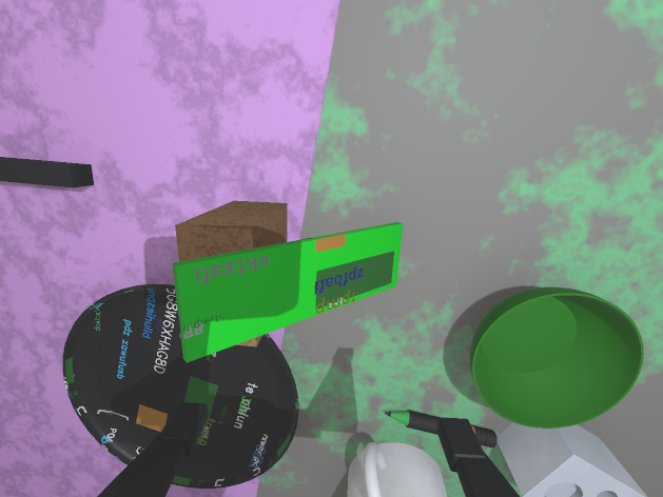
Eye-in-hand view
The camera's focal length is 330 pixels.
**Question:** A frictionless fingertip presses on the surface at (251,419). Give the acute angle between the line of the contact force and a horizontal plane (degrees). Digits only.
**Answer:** 90

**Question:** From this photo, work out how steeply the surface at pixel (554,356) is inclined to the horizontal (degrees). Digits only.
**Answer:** 1

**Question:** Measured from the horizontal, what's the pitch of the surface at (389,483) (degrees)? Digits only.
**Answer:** 90

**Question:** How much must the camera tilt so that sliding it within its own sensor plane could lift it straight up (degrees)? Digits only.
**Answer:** 73

